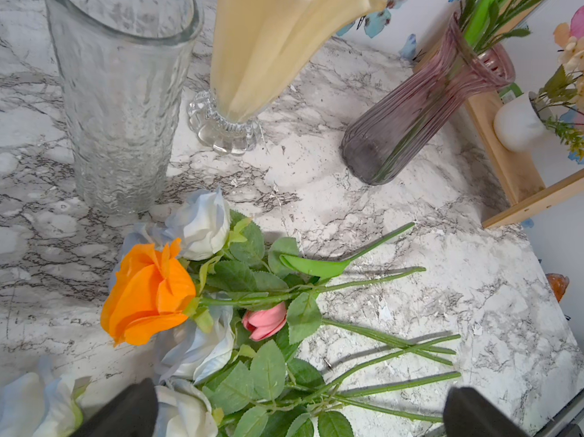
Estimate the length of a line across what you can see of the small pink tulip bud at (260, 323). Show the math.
Physical size ~ 3.5 cm
Edges: (245, 328), (286, 317)
Size in the image = sqrt((286 - 245)**2 + (328 - 317)**2) = 42 px
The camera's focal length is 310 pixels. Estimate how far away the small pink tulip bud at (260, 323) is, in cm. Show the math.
Distance from the camera = focal length * physical size / size in the image = 310 * 3.5 / 42 = 25.8 cm
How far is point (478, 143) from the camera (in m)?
0.720
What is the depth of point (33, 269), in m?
0.256
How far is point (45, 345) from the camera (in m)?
0.242
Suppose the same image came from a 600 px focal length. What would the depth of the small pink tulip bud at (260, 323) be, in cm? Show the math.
Distance from the camera = focal length * physical size / size in the image = 600 * 3.5 / 42 = 50.0 cm
